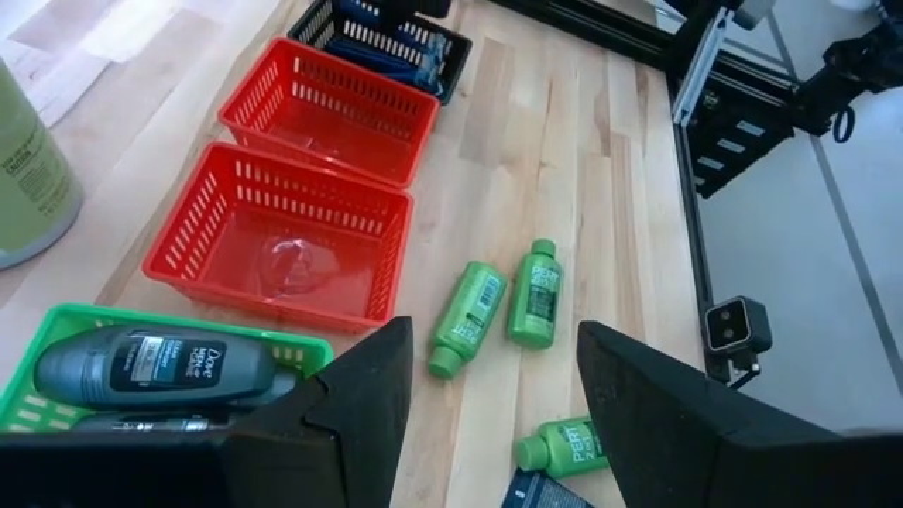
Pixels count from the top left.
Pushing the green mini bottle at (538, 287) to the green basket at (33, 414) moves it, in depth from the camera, closer
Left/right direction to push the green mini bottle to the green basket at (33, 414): left.
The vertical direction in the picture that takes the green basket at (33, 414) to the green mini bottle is up.
